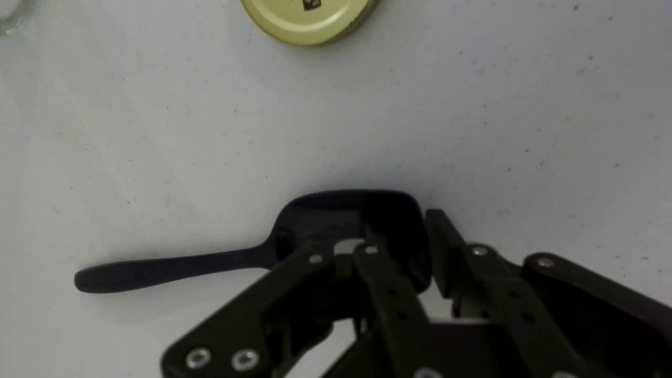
between the spot at pixel x=554, y=109 and the spot at pixel x=127, y=117 which is further from camera
Use a full sentence.
=> Ranking the spot at pixel x=554, y=109 and the spot at pixel x=127, y=117 by depth, the farther comes out as the spot at pixel x=127, y=117.
How far is the spot at pixel x=332, y=244 from where the picture was taken in m? Use a full sentence.
=> In camera coordinates, the spot at pixel x=332, y=244 has a depth of 0.194 metres.
What distance is the spot at pixel x=20, y=223 from the camera at in m? Use a full sentence.
=> The estimated depth of the spot at pixel x=20, y=223 from the camera is 0.288 metres.
what is distance of the spot at pixel x=364, y=234 to the camera
In m, please. Use a full sentence.
=> In this image, the depth of the spot at pixel x=364, y=234 is roughly 0.185 metres.
The spot at pixel x=457, y=354 is how far from the camera in m? Use a full sentence.
=> In this image, the depth of the spot at pixel x=457, y=354 is roughly 0.083 metres.
